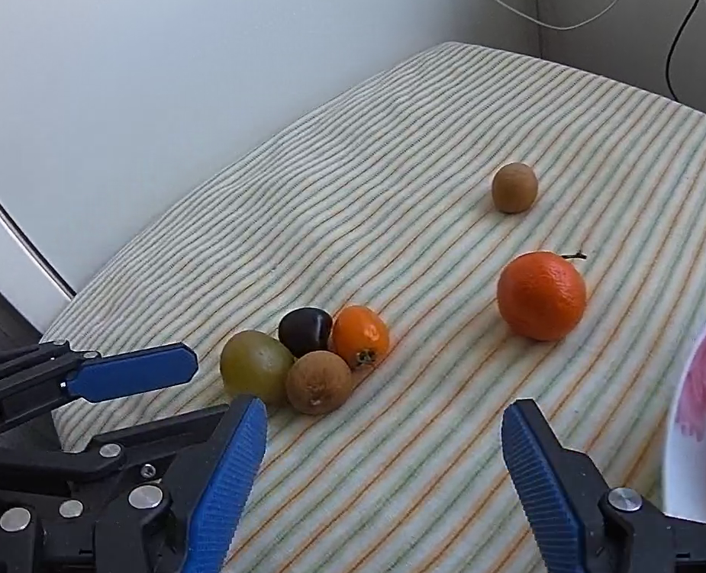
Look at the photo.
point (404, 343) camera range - 0.204m.
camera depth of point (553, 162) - 0.257m.
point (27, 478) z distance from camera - 0.110m.
